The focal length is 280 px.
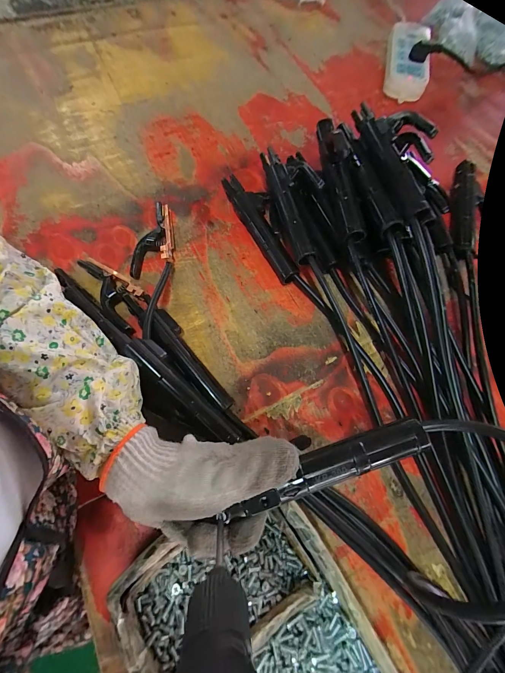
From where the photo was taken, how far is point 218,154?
1.569ft

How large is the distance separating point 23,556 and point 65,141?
56.8 centimetres

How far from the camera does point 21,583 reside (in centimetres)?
16.8

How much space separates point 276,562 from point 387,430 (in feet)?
0.546

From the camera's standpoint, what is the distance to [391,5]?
2.310 feet

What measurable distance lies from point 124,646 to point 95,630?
3.09 inches

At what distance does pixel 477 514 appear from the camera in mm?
301

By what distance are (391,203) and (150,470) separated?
0.380 metres

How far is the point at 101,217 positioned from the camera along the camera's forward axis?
1.352ft

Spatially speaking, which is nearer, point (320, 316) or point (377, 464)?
point (377, 464)

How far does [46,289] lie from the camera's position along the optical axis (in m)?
0.239

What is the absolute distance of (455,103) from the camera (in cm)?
54.6

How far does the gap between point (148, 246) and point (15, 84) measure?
0.429 metres

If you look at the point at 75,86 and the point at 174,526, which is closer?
the point at 174,526

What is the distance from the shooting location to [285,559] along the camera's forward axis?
0.266m

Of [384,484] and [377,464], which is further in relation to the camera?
[384,484]

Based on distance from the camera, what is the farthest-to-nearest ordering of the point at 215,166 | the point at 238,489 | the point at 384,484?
the point at 215,166 > the point at 384,484 > the point at 238,489

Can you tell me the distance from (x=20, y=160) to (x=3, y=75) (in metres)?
0.198

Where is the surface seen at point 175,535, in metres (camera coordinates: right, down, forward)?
(-0.059, 0.151, 0.211)

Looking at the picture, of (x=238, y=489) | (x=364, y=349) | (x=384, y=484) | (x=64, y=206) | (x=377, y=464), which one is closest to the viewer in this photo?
(x=238, y=489)

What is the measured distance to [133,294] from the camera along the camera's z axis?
362 mm

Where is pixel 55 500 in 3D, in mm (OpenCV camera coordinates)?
(-160, 133, 226)

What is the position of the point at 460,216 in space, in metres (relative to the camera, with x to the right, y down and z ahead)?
(0.329, -0.191, 0.440)
